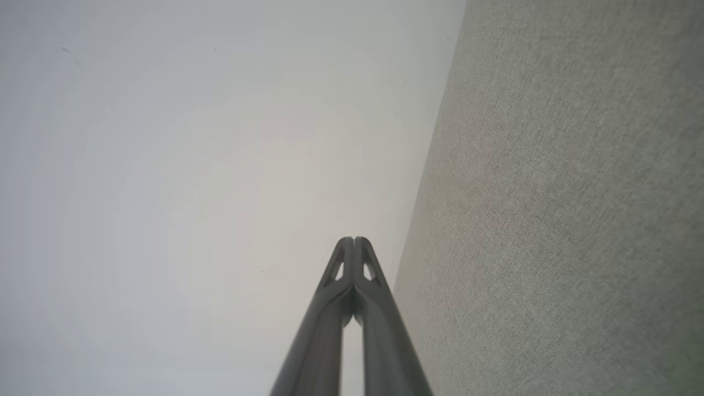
Which is farther out, the surface at column 608, row 231 or the surface at column 474, row 133?
The surface at column 474, row 133

Along the viewing direction, how far away is the surface at column 554, row 208, in m?
0.155 metres

Camera distance of the surface at column 506, row 157, in m?
0.196 metres

Under 0.094 metres from the camera, the surface at column 520, row 257?
No

0.41 metres: is the surface at column 484, row 261 farther than that from the camera?
No

